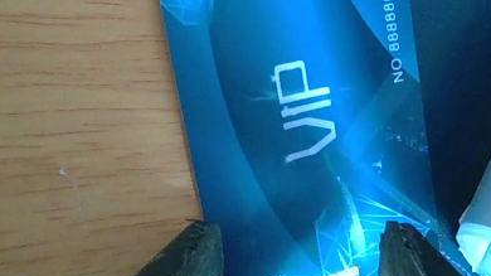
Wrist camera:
In the photo, is the holder at (490, 6) right or left of the blue card marked VIP at (288, 156)?
right

The holder at (490, 6) is the goal: which vertical direction on screen gets the blue card marked VIP at (288, 156) there?
up

